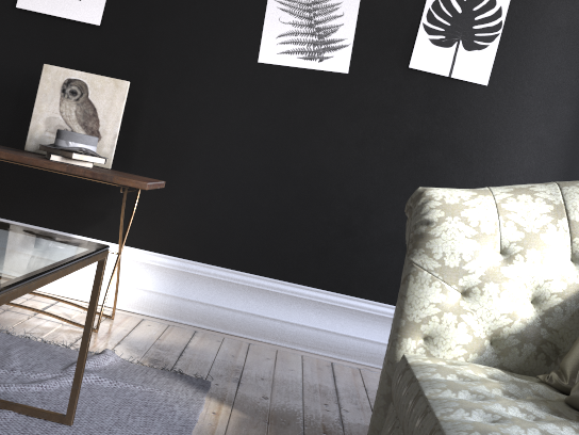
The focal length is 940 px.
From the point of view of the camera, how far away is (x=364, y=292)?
16.1 ft

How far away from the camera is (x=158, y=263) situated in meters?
4.89

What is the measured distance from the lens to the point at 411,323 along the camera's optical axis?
3013 millimetres

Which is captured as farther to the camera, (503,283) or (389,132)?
(389,132)

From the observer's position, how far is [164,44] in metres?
4.85

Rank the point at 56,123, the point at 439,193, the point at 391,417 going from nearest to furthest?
the point at 391,417 → the point at 439,193 → the point at 56,123

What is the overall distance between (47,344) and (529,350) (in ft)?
6.16

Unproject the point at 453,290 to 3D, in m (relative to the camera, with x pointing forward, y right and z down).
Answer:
(3.02, 0.51, 0.23)

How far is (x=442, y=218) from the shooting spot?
3069 mm

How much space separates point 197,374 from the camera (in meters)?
3.86

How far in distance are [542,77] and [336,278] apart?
1446 millimetres

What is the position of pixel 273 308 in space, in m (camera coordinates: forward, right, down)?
(4.89, -0.09, 0.47)

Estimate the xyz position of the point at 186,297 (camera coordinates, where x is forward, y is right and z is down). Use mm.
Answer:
(4887, -535, 418)

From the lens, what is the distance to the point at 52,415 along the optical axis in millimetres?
2819

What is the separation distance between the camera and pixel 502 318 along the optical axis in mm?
2994

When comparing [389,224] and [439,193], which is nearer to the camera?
[439,193]

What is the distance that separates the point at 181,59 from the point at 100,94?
51cm

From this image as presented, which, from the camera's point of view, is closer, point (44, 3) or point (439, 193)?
point (439, 193)

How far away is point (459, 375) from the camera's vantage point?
105 inches

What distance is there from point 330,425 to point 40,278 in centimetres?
177

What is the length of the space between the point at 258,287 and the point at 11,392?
2.03 meters

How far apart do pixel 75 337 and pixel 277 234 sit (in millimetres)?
1294

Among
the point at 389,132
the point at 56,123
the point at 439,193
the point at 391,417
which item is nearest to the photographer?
the point at 391,417
